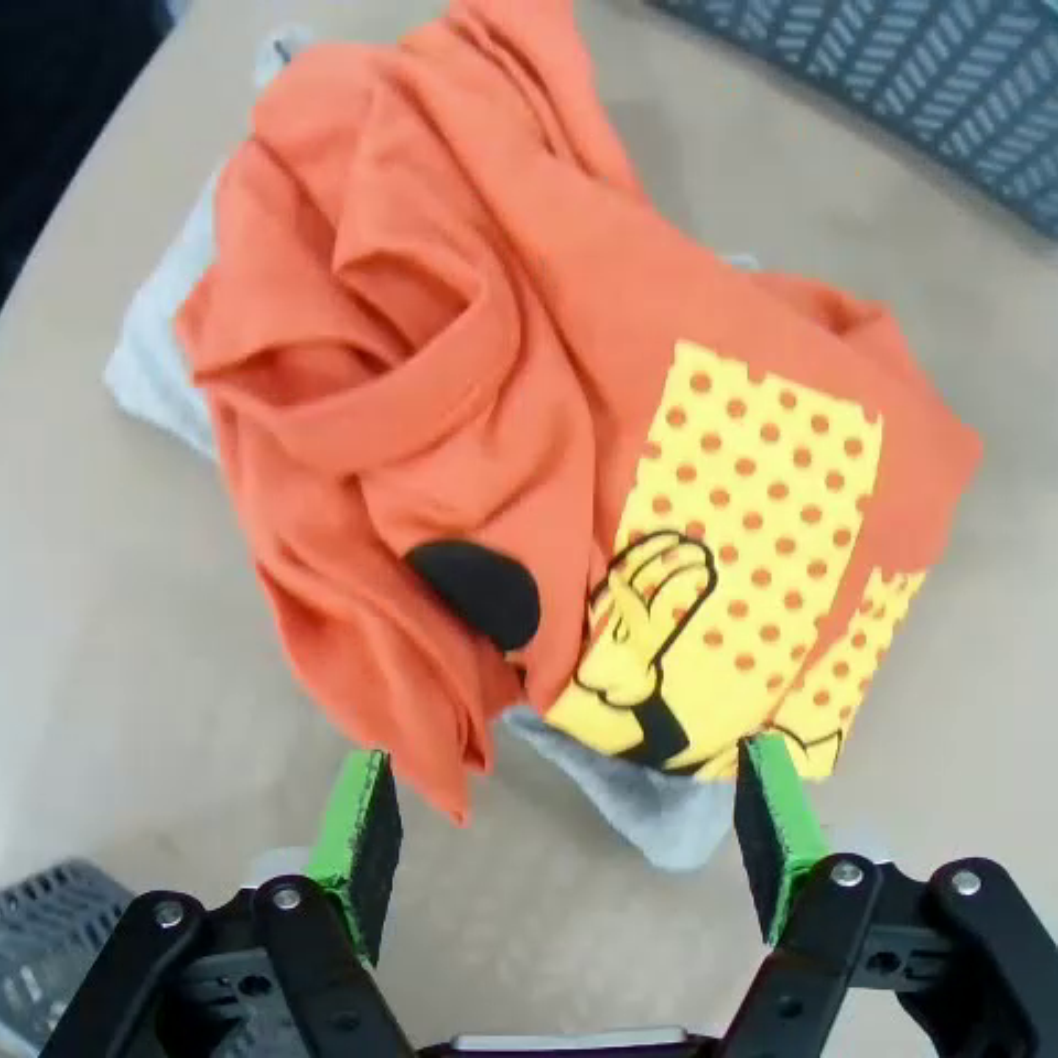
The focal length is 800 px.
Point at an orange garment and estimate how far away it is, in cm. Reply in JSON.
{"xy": [452, 331], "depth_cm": 21.1}
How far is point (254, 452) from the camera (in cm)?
24.0
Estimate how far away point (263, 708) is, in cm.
30.0
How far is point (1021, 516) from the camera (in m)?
0.305
